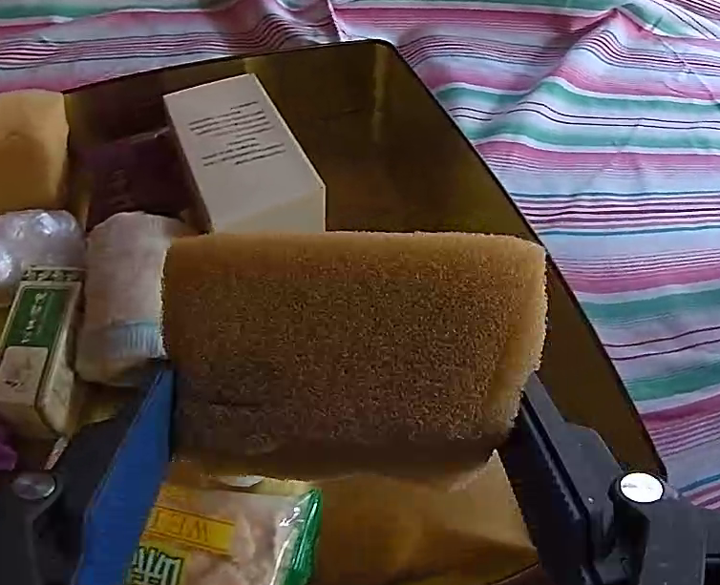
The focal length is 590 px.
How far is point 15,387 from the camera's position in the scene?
0.626 ft

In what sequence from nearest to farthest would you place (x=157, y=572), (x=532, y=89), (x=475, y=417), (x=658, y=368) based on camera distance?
(x=475, y=417) → (x=157, y=572) → (x=658, y=368) → (x=532, y=89)

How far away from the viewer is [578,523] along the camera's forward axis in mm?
72

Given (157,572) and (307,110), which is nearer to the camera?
(157,572)

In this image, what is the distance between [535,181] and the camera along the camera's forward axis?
0.325 metres

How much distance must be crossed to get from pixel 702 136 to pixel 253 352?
1.368 feet

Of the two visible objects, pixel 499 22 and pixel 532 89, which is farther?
pixel 499 22

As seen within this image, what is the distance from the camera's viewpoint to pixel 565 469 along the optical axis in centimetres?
8.1

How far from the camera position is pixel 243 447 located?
0.343 feet

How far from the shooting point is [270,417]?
104 mm

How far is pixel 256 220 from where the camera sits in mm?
232

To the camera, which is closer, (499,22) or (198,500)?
(198,500)

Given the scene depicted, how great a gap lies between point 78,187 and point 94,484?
0.247m

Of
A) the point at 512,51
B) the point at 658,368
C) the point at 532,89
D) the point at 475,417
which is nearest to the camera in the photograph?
the point at 475,417

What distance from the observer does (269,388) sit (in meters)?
0.104

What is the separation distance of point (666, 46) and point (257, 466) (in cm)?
54.1

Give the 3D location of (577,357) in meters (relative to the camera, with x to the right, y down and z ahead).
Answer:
(0.082, 0.026, 0.211)

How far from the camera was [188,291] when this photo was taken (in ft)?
0.344

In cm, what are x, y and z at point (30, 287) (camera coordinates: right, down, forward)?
(-13.9, 0.2, 22.1)

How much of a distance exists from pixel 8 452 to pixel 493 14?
44.8 cm

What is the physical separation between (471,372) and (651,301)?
223 mm

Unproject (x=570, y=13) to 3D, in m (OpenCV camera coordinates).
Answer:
(0.181, -0.228, 0.430)

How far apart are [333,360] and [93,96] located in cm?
25.3
